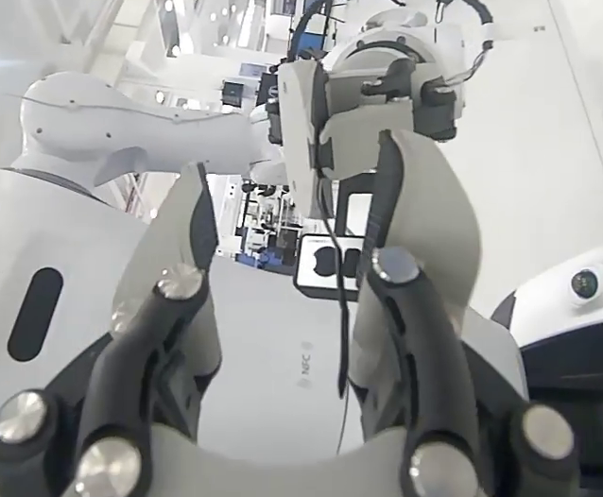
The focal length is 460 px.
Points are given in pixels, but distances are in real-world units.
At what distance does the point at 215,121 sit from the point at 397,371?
47.2 cm

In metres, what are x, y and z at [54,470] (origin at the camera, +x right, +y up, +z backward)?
(-0.036, -0.033, -0.068)

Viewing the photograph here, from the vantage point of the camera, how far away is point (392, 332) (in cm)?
8.6

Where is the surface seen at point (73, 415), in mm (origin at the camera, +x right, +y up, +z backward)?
(-37, -27, -75)

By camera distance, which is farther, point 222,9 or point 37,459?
point 222,9

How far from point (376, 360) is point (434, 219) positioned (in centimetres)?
3.3

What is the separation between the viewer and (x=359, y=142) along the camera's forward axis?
0.220 meters

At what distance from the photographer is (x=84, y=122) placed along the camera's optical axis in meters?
0.472

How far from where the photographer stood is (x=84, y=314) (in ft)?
1.156

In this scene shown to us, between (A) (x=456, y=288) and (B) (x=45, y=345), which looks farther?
(B) (x=45, y=345)

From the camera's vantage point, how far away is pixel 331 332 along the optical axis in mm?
439

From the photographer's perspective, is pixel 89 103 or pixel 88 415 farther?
pixel 89 103

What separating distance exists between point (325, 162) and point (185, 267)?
144 millimetres

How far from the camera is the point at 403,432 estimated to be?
7.2cm

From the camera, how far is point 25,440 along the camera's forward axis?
6.9 centimetres

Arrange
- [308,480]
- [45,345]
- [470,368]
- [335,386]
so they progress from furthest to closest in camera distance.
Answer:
[335,386] > [45,345] > [470,368] > [308,480]

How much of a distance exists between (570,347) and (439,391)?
0.830 m

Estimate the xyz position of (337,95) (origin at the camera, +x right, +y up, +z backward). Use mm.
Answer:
(18, 72, -214)

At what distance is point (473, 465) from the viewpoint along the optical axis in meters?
0.067

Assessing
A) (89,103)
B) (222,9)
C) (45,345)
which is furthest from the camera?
(222,9)

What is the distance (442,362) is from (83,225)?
378mm

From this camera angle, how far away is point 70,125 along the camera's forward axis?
0.466 m

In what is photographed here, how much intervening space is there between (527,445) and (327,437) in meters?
0.341
